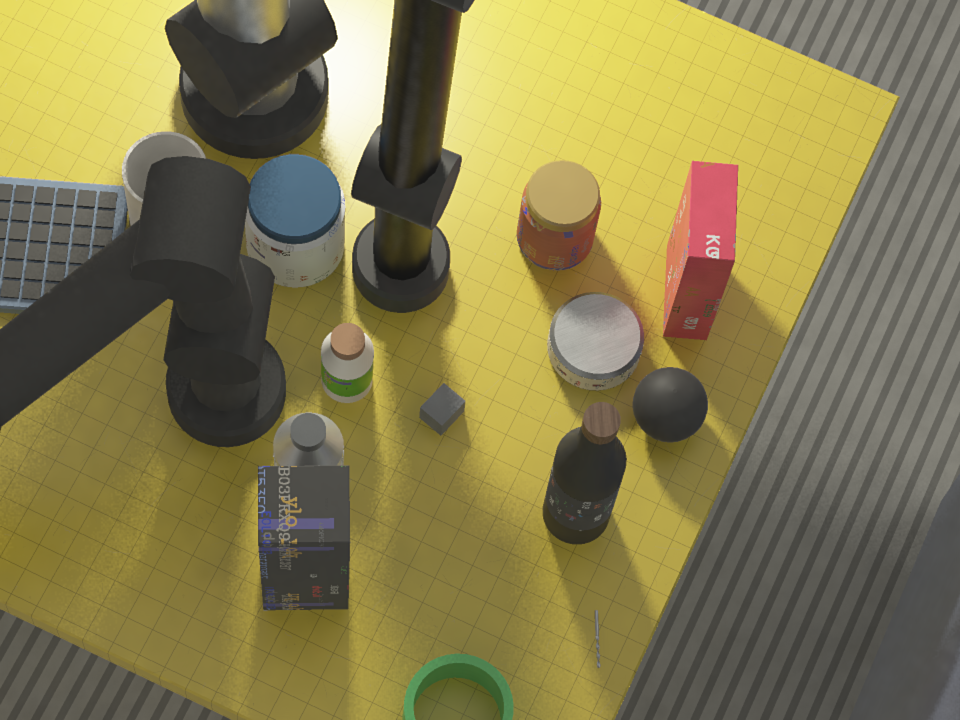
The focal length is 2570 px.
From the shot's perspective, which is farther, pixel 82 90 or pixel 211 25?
pixel 82 90

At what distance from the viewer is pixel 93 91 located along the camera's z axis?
2.400 metres

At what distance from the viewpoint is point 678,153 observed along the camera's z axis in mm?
2410

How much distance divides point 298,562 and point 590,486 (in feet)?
0.815

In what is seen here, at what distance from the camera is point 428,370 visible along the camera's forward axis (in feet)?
7.590

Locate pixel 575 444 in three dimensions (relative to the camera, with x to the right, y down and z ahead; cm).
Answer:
(7.8, 6.9, 210.7)

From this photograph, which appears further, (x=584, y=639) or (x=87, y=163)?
(x=87, y=163)

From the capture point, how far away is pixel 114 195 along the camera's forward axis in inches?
92.23

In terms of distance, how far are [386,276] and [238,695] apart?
398 mm

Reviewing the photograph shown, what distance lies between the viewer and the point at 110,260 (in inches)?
77.85

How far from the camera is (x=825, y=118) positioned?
2432 mm

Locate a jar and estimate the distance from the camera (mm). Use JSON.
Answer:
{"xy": [296, 220], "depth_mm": 2247}

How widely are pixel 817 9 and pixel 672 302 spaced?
1332 mm

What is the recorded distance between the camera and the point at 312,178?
2.263m

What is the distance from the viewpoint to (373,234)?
232.3cm

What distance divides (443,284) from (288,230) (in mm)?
163

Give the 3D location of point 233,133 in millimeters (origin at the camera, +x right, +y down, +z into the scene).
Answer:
(-225, -207, 2353)

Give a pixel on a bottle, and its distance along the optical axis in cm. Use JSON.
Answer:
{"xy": [585, 477], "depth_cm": 211.8}
